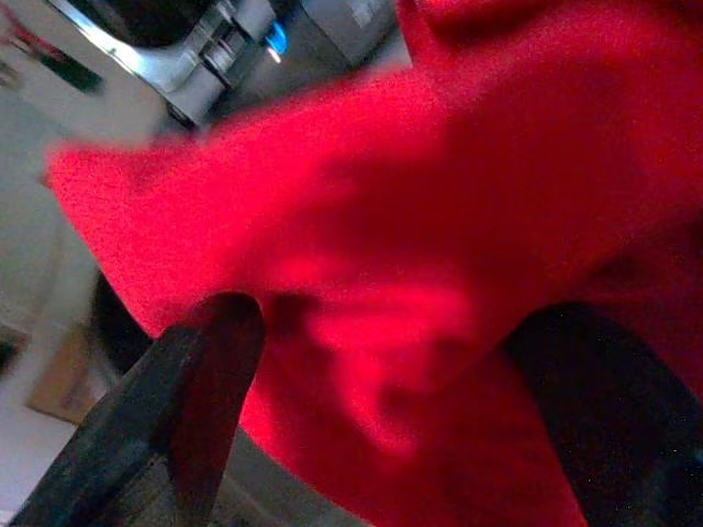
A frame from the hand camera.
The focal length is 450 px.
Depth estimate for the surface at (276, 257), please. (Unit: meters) About 0.086 m
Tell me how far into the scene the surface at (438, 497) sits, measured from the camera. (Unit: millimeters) About 101 mm
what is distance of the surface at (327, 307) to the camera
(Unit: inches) About 3.5 in
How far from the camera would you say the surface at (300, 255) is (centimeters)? About 8.5 cm
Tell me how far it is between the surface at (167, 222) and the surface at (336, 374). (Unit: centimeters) About 4.8 cm
